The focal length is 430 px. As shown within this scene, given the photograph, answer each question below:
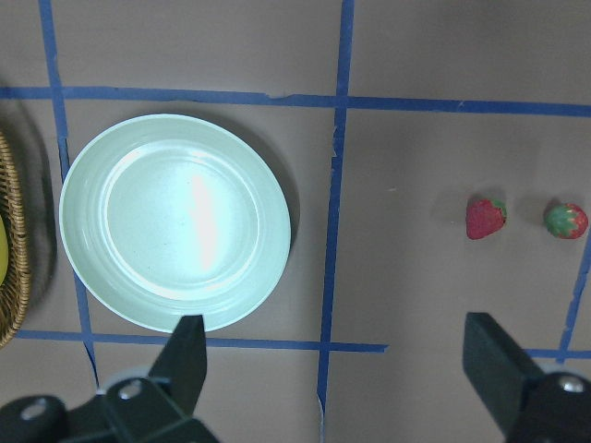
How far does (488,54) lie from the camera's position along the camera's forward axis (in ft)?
1.133

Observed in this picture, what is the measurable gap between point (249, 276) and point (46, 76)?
23.8 cm

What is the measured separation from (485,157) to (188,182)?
10.08 inches

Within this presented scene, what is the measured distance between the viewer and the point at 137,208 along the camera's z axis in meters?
0.380

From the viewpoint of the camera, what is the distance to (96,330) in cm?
42.6

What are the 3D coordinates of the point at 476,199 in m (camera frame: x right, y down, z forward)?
(0.154, -0.018, 0.382)

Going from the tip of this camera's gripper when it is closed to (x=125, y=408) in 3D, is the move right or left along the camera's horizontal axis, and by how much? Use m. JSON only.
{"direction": "left", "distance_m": 0.050}

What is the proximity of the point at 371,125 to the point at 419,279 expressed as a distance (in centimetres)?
15.1

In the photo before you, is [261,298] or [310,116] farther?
[261,298]

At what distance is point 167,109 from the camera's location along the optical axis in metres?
0.361

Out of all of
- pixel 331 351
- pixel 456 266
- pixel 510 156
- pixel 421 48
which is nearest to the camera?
pixel 421 48

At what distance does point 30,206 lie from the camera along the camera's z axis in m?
0.388

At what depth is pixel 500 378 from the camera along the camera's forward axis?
118 mm

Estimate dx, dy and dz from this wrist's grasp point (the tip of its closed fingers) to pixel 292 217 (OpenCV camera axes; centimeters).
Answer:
(-2.1, -4.2, 22.9)

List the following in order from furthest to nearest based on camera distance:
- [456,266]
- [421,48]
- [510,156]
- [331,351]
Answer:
1. [331,351]
2. [456,266]
3. [510,156]
4. [421,48]

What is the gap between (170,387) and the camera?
109mm

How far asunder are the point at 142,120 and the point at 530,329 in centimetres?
40.4

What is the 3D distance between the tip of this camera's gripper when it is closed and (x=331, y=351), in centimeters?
28.8

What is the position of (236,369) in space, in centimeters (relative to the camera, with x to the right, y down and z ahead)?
(-6.7, 15.2, 43.9)

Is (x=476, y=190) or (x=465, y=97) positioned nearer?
(x=465, y=97)

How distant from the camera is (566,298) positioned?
1.350 feet

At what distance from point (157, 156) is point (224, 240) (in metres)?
0.093

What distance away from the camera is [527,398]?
10.4 cm

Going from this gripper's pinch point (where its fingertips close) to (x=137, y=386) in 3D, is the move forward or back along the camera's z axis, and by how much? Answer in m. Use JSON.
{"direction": "back", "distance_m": 0.059}

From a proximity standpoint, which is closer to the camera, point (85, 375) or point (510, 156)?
point (510, 156)

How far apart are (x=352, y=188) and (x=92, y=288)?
247mm

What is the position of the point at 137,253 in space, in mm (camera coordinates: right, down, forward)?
(-150, 30, 392)
